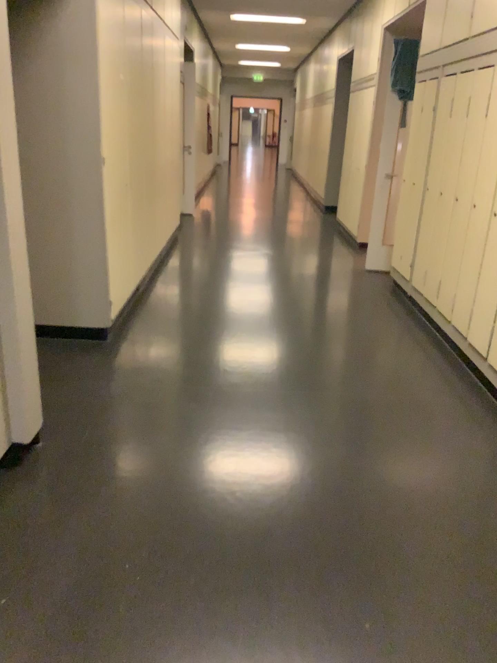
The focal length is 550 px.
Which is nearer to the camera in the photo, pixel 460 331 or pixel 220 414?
pixel 220 414

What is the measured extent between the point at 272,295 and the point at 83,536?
302 centimetres

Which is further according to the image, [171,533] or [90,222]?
[90,222]

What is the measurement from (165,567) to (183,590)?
0.12m

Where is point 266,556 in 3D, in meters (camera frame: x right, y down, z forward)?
(0.07, 0.80, 1.89)

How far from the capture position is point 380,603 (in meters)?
1.73

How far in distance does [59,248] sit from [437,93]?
2.96 meters

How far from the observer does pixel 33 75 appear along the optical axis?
3102mm

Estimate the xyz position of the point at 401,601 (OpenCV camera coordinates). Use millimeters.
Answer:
(486, 873, 1745)

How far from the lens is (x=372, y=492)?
2254 millimetres

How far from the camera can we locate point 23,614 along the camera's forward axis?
1630mm

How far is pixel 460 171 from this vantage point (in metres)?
3.62

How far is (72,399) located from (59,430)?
12.3 inches

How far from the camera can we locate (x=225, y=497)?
7.17ft

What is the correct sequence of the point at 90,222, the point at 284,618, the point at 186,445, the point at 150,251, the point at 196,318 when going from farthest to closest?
1. the point at 150,251
2. the point at 196,318
3. the point at 90,222
4. the point at 186,445
5. the point at 284,618

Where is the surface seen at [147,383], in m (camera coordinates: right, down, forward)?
(-0.56, 0.33, 3.09)

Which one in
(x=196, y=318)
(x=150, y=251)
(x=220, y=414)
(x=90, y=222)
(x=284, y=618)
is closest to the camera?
(x=284, y=618)

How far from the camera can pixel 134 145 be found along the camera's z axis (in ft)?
13.6

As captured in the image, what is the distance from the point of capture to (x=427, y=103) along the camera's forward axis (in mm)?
4359

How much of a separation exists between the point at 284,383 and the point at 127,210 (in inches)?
71.7

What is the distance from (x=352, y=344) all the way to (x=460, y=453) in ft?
4.34

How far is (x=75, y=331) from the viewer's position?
363 centimetres

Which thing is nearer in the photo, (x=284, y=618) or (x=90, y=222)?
(x=284, y=618)
